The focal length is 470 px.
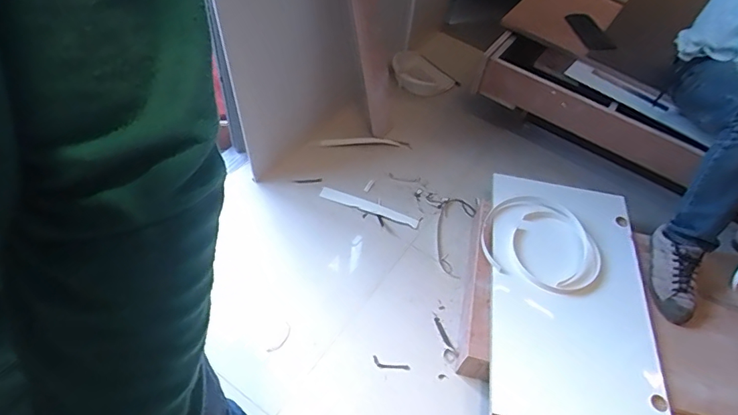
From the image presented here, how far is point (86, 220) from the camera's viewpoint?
22.3 cm

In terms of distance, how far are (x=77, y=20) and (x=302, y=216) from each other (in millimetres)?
1280

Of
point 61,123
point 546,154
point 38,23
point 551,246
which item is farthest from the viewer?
point 546,154

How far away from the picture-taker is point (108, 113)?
21.7 cm

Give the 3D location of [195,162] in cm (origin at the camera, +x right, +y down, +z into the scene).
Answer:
(-8.6, -2.2, 23.4)

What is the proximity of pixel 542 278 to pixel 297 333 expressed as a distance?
62.7 centimetres

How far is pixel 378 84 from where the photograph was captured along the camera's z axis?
1.539 m

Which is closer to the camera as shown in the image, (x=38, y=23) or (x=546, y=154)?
(x=38, y=23)

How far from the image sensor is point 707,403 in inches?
39.76

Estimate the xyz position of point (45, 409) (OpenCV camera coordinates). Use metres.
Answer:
(-0.153, 0.096, 0.224)

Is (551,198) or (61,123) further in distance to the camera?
(551,198)

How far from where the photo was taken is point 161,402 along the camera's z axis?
9.21 inches

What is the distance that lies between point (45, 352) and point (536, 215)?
1.215 metres

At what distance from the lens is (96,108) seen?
212mm

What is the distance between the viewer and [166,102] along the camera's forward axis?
8.92 inches

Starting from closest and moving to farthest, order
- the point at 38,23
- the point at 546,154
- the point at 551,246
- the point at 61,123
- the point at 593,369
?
the point at 38,23, the point at 61,123, the point at 593,369, the point at 551,246, the point at 546,154

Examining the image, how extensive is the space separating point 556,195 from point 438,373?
55.4 cm

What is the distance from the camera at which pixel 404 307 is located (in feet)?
4.160

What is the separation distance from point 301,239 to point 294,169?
0.293 metres

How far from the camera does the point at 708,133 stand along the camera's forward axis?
1087 millimetres

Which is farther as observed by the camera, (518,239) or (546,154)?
(546,154)

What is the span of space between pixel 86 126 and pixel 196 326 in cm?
11.7

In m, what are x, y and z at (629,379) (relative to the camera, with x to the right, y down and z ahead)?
(0.561, 0.370, 1.021)
